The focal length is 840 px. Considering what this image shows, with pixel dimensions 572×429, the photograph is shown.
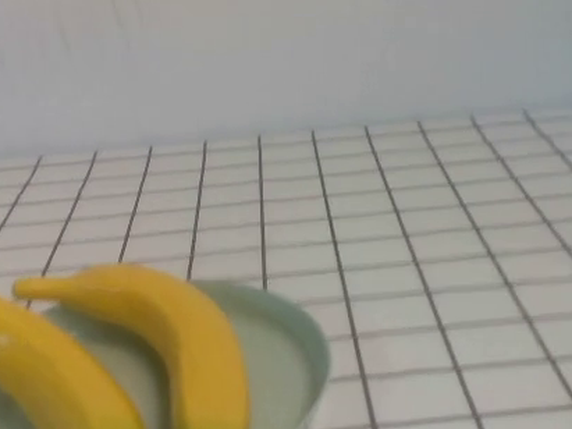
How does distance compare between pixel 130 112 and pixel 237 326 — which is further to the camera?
pixel 130 112

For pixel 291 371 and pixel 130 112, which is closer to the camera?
pixel 291 371

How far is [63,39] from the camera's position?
738 millimetres

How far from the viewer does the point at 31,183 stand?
723 millimetres

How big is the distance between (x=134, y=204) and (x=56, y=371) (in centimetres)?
28.5

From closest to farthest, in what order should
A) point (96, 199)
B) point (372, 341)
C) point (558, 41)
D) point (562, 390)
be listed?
point (562, 390)
point (372, 341)
point (96, 199)
point (558, 41)

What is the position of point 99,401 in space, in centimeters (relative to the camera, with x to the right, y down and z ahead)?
(-8.3, 8.4, 37.8)

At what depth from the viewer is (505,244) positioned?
557 mm

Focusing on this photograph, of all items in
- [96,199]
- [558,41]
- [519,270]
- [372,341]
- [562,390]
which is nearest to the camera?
[562,390]

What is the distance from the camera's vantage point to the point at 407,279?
1.721ft

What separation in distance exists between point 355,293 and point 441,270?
0.060 metres

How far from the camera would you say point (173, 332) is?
0.425 meters

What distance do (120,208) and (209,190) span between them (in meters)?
0.071

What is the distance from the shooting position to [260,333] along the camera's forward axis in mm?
468

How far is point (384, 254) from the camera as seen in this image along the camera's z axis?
558 millimetres

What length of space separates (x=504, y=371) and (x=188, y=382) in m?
0.163

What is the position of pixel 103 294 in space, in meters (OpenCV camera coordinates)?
(-0.100, 0.044, 0.468)

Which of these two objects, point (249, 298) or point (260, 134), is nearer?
point (249, 298)

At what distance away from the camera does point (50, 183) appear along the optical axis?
28.38 inches

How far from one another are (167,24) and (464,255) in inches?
13.43

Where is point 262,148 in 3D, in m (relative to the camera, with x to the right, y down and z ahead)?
(-0.021, -0.059, 0.762)

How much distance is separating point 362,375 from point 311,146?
353mm

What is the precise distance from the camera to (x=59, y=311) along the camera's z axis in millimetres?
482
